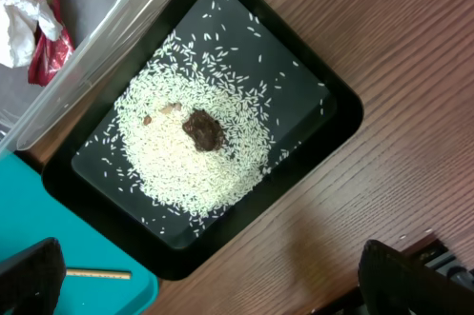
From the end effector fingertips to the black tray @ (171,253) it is 29.0 cm.
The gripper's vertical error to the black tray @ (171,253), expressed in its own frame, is 20.0 cm down.
